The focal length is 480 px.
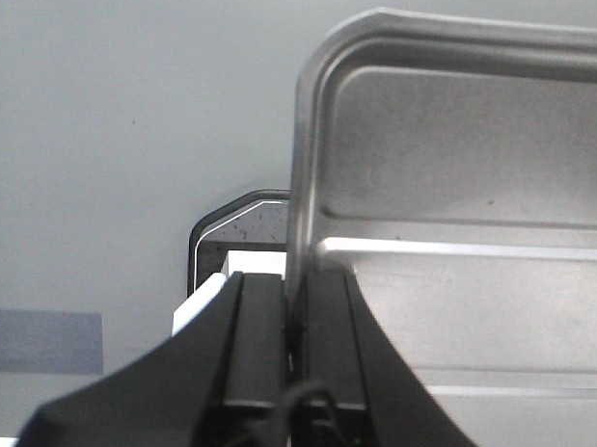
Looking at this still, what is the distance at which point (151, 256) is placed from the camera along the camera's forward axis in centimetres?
97.1

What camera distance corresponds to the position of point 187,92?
88.2 cm

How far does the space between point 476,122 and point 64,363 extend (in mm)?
1465

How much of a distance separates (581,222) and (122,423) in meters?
0.128

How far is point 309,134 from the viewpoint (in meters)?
0.128

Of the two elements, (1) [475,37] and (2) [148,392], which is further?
(1) [475,37]

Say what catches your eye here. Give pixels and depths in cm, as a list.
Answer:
- tray [246, 225]: 117.1 cm

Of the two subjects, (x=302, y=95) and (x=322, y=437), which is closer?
(x=322, y=437)

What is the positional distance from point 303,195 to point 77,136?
86.4 cm

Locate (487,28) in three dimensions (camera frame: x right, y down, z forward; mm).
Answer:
(49, -51, 126)

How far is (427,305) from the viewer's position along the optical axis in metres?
0.136

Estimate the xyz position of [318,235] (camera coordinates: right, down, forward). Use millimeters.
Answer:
(5, 3, 128)

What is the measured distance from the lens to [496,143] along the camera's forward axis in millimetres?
122

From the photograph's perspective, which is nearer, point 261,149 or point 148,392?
point 148,392

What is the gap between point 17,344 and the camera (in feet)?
4.623

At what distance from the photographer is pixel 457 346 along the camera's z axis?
0.143m

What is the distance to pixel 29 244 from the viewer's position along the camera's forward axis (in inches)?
35.82
